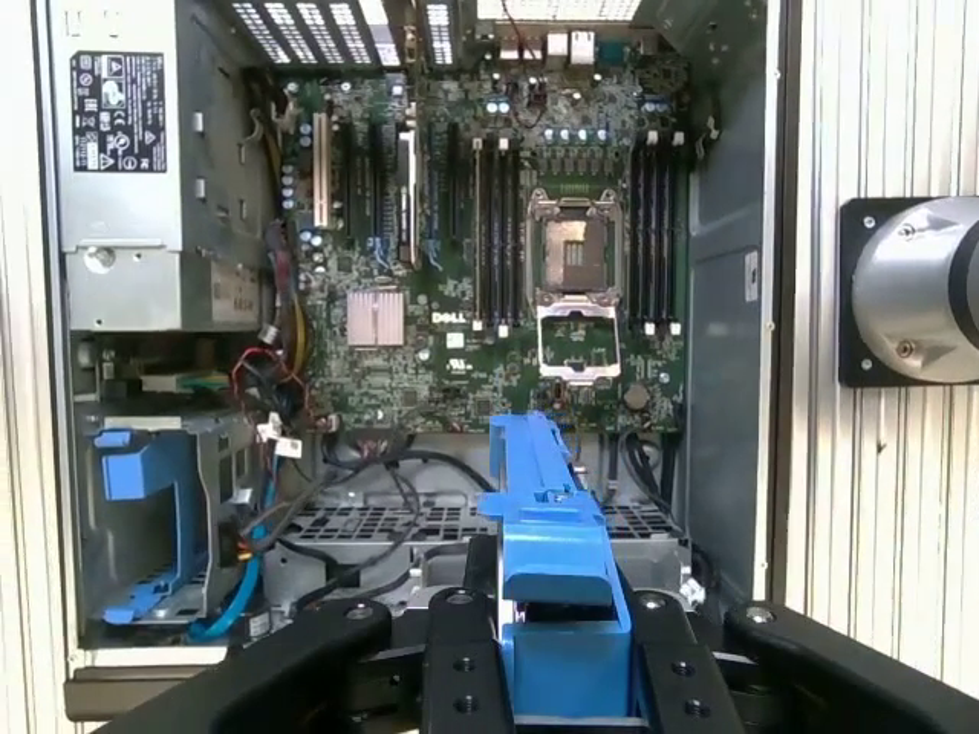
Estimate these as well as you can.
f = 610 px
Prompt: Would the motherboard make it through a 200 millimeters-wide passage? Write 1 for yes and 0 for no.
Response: 0

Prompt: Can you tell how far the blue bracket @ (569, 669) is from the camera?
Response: 103 millimeters

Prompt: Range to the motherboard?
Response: 487 millimeters

